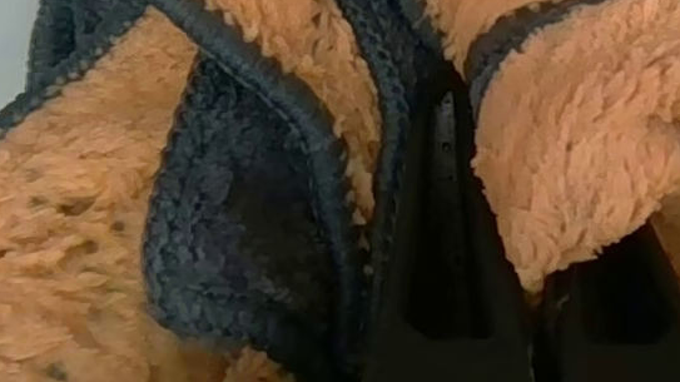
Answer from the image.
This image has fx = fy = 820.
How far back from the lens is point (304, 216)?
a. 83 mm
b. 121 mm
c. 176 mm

b

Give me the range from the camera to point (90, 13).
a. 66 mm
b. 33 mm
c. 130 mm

c

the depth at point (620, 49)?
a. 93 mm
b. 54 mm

a

